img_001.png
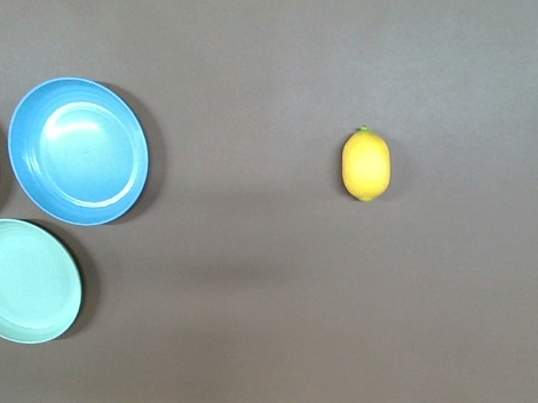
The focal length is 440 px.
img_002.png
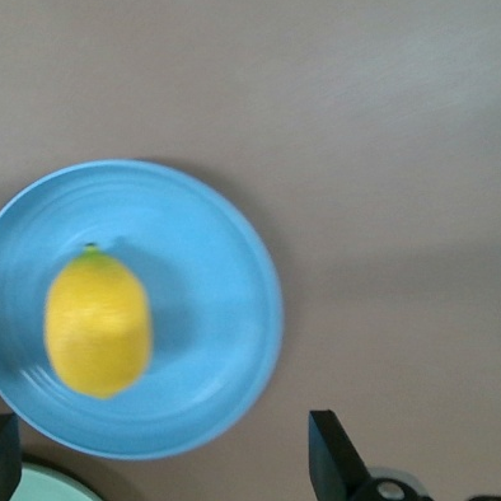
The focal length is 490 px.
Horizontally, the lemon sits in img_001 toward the right.
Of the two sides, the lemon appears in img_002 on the left.
